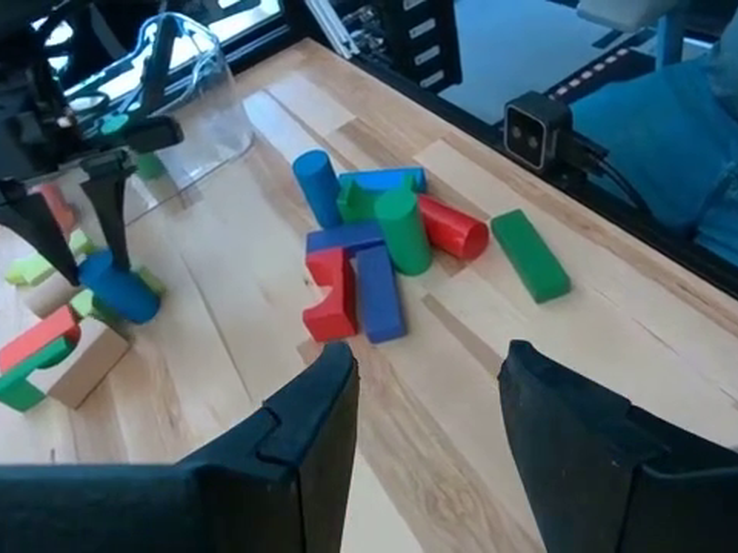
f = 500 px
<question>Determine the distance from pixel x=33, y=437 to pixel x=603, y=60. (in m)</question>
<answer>About 2.055 metres</answer>
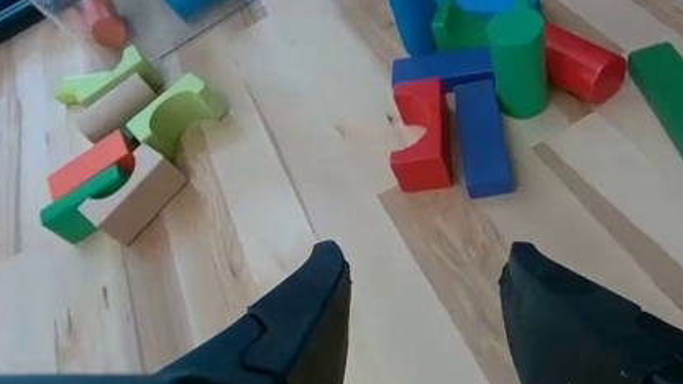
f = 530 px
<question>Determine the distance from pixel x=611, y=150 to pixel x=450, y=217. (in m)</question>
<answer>About 0.095 metres</answer>
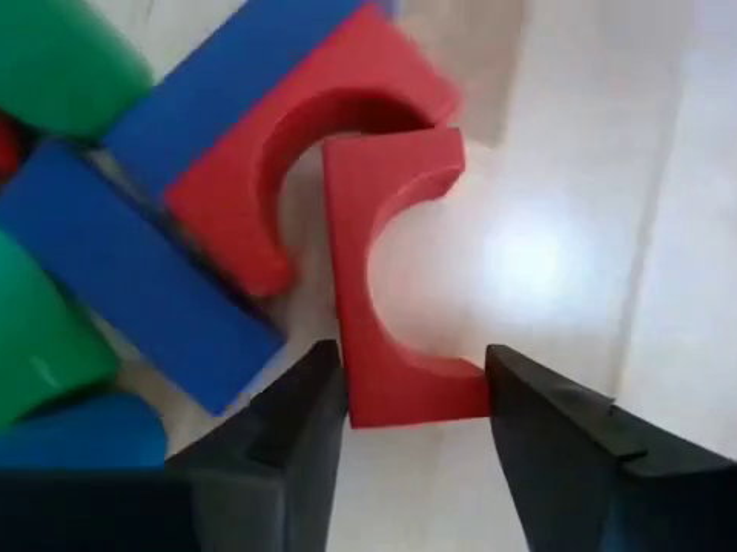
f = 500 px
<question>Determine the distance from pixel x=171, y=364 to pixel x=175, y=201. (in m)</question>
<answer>About 0.039 metres</answer>
